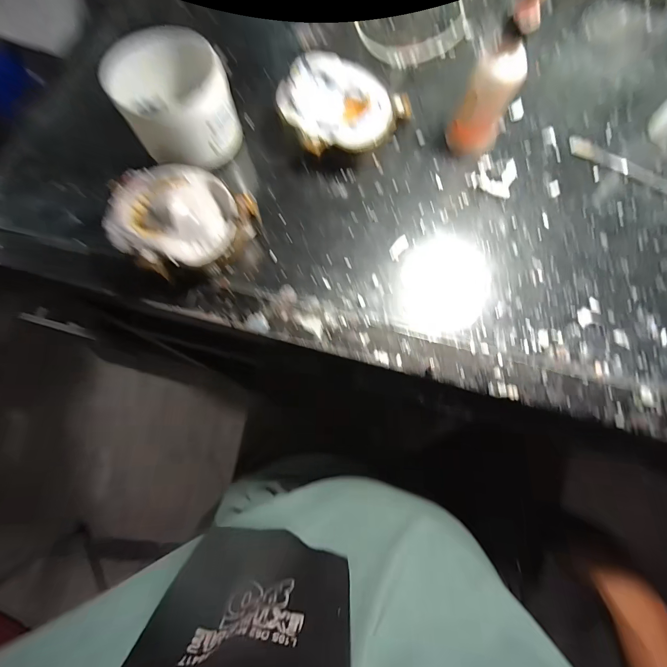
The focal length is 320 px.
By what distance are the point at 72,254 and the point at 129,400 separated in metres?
0.813

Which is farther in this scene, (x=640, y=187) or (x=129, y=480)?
(x=129, y=480)

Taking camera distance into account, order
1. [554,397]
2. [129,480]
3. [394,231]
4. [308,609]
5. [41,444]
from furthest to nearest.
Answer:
[41,444], [129,480], [394,231], [554,397], [308,609]

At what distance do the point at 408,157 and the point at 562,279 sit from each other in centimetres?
17.4

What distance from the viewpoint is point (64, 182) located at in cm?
30.8

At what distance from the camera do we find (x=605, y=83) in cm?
32.6

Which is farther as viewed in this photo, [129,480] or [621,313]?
[129,480]

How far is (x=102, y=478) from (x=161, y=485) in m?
0.209

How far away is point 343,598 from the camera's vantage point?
183 mm

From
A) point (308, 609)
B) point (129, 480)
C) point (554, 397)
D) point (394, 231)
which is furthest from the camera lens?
point (129, 480)

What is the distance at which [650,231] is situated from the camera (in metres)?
0.273

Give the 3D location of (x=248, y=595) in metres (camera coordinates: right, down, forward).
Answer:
(-0.049, 0.151, 0.185)

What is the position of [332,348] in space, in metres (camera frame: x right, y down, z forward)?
(-0.001, 0.011, 0.253)

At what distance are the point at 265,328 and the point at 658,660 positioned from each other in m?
0.456

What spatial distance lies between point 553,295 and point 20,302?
1.735 metres

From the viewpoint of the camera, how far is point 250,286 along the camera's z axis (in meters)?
0.271

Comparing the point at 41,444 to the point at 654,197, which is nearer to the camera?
the point at 654,197

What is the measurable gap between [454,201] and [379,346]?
0.497 feet

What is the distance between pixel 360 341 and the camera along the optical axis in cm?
25.3

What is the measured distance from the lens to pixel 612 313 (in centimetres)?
25.1

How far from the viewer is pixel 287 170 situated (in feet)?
1.001

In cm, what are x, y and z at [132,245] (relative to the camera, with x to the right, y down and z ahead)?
(-15.4, -6.7, 24.7)

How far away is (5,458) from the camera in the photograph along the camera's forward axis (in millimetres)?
1221
